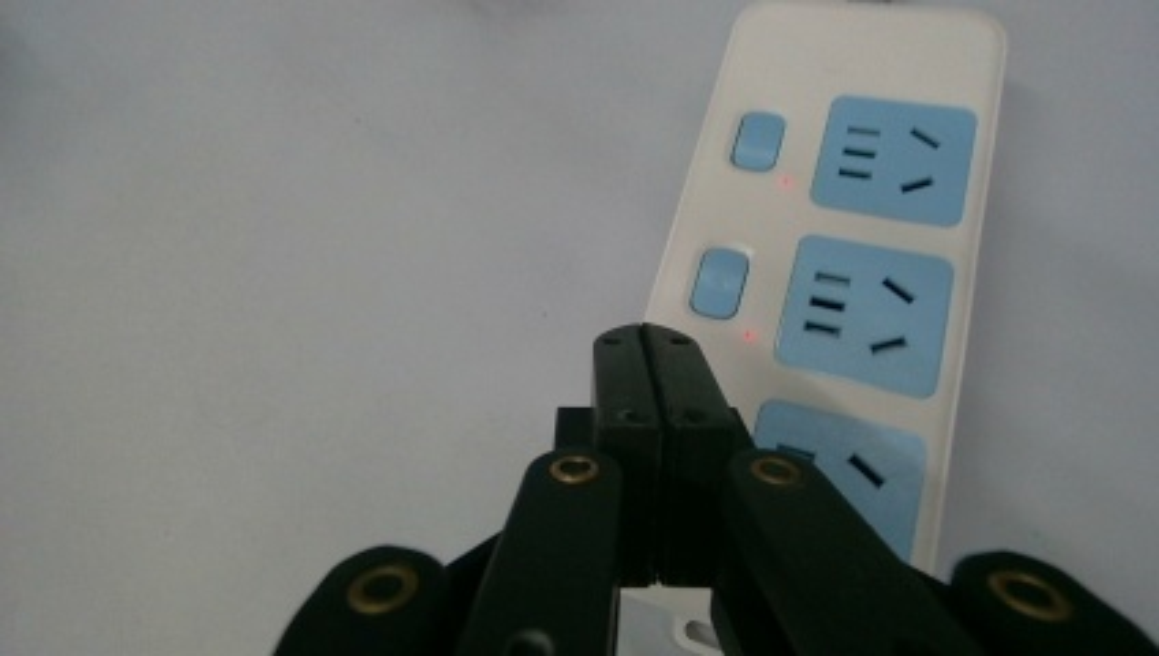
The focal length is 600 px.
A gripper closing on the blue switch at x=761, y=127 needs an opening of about 11mm.
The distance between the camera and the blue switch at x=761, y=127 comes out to 155mm.
